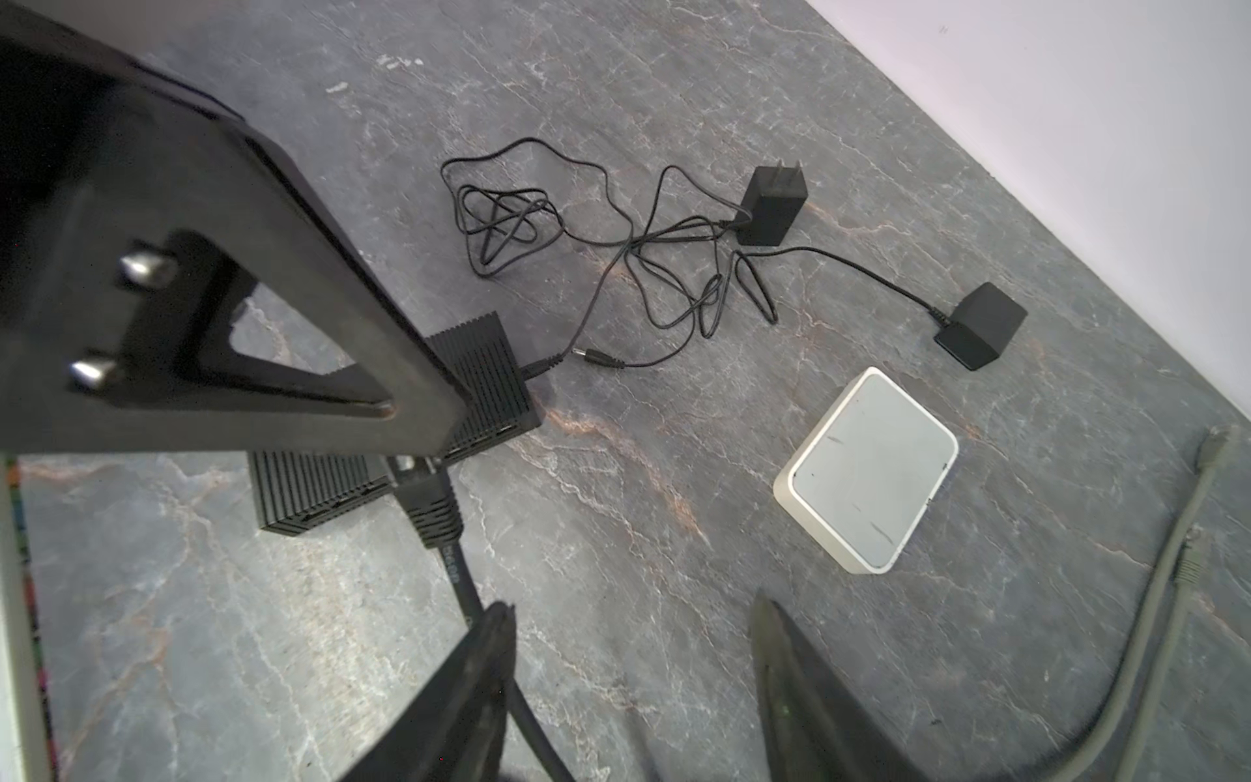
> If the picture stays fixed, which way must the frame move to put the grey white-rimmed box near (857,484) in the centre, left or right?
right
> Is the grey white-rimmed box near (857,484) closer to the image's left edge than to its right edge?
no
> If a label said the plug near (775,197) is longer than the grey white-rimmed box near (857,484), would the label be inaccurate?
yes
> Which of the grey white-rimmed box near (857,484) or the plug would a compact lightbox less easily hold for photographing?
the grey white-rimmed box
